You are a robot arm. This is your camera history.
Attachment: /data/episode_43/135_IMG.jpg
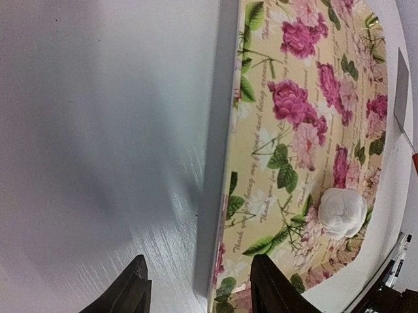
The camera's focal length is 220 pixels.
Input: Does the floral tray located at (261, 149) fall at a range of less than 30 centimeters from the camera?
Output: Yep
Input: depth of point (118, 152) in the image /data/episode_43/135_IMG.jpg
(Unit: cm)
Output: 9.8 centimeters
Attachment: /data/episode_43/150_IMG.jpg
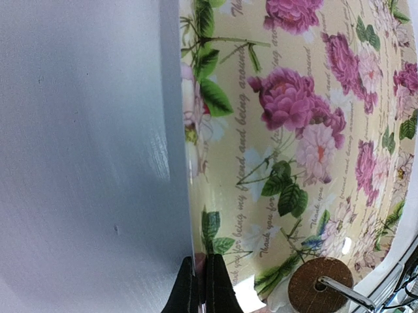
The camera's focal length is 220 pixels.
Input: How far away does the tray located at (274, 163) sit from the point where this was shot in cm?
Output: 9.6 centimeters
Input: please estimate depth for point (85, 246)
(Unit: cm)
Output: 8.0 centimeters
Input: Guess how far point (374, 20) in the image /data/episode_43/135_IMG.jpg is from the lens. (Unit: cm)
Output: 17.5 centimeters
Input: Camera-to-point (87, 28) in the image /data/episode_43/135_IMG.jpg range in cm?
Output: 8.3 centimeters
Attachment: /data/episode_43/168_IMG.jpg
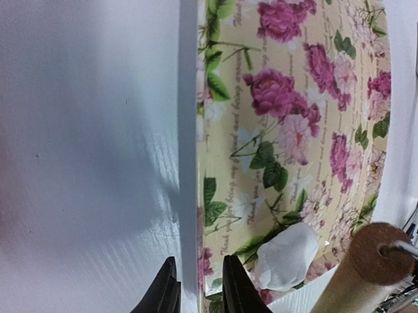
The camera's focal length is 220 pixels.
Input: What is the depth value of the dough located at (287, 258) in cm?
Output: 13.3 centimeters
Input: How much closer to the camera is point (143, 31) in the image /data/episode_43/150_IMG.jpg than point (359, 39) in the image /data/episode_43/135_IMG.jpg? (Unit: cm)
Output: 10.0 centimeters
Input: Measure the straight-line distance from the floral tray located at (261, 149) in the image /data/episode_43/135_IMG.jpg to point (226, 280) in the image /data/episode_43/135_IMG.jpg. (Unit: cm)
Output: 9.2 centimeters
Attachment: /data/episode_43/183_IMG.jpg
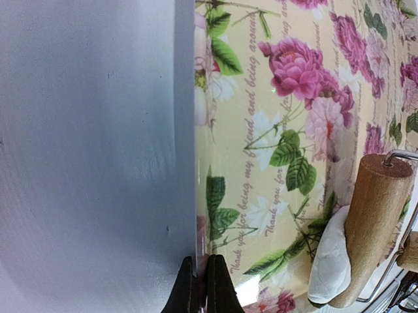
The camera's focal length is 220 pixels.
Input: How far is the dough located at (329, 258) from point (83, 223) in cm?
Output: 12.2 centimeters
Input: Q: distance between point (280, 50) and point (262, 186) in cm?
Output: 6.0 centimeters
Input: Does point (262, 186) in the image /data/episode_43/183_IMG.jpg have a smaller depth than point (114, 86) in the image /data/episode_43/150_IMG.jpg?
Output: Nope
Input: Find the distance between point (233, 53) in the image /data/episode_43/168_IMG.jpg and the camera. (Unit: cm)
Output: 10.8 centimeters
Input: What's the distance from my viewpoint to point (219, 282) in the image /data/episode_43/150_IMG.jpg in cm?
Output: 7.0 centimeters
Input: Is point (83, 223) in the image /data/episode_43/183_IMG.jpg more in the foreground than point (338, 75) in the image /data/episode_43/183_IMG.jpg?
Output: Yep
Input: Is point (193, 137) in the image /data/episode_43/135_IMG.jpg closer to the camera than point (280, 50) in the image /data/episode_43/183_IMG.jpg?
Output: Nope
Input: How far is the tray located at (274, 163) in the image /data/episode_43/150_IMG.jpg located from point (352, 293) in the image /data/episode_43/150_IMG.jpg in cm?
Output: 6.7 centimeters
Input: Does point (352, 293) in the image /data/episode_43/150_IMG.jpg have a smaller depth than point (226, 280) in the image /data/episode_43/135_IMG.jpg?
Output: Yep
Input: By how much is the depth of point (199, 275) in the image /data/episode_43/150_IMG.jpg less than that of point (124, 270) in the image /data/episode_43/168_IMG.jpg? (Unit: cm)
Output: 2.8 centimeters
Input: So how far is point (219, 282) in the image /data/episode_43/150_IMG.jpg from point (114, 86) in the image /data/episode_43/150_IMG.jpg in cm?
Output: 8.0 centimeters
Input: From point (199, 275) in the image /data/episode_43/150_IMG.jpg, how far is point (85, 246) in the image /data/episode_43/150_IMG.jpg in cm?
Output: 5.0 centimeters
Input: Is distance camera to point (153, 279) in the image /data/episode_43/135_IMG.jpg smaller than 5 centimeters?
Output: Nope
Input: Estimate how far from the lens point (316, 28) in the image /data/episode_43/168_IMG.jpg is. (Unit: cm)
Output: 12.6 centimeters
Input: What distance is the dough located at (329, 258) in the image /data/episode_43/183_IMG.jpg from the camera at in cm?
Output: 9.9 centimeters
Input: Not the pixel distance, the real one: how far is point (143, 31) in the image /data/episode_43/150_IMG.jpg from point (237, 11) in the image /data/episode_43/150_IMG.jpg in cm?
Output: 3.9 centimeters
